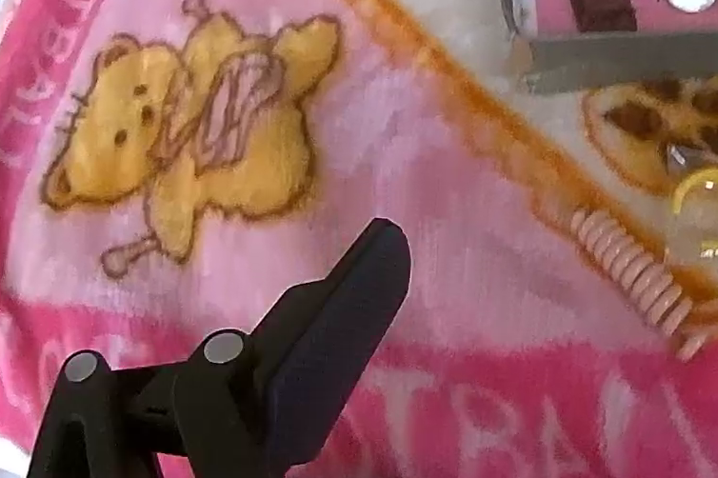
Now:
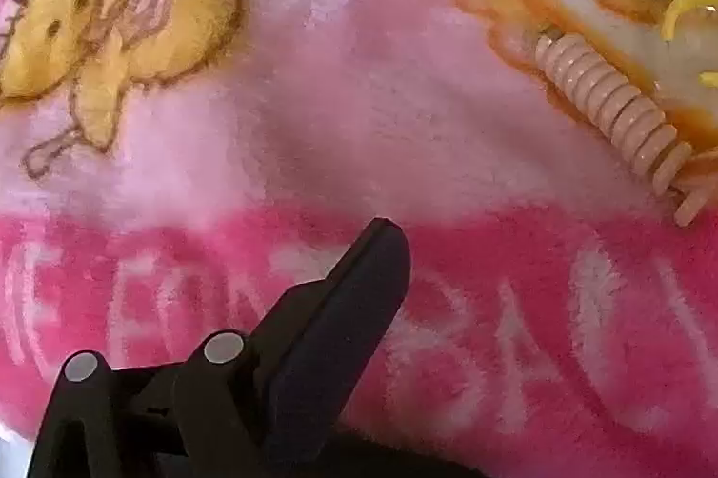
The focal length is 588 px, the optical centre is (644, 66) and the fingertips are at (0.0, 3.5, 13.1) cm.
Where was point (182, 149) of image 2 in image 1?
[266, 275]
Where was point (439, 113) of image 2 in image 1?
[491, 265]
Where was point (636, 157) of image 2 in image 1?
[650, 309]
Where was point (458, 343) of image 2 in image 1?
[511, 443]
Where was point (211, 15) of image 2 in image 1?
[289, 163]
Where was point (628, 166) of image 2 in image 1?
[644, 315]
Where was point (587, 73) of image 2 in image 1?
[613, 243]
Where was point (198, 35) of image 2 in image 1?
[279, 181]
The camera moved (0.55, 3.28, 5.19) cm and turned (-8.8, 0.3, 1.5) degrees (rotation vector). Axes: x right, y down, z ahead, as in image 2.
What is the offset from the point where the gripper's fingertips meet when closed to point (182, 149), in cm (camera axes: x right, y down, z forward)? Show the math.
Match in image 1: (266, 275)
Lens distortion: too large to triangulate
Depth by eye ≈ 15.9 cm
Right of the camera ≈ -16.4 cm
Down from the camera ≈ 2.9 cm
Offset = (right, down, depth) − fingertips = (-16.4, 2.9, 15.9) − (0.0, 3.5, 13.1) = (-16.4, -0.6, 2.8) cm
If I closed now, would that point be between the fingertips? no
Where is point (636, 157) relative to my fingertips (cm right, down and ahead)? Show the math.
Match in image 1: (650, 309)
Lens distortion: too large to triangulate
Depth by eye ≈ 17.3 cm
Right of the camera = (x − centre x) × depth / focal length = (636 − 644) × 17.3 / 588 = -0.2 cm
Down from the camera = (y − centre y) × depth / focal length = (157 − 66) × 17.3 / 588 = 2.7 cm
Offset = (right, down, depth) − fingertips = (-0.2, 2.7, 17.3) − (0.0, 3.5, 13.1) = (-0.2, -0.8, 4.2) cm
If I closed now, would that point be between the fingertips? no
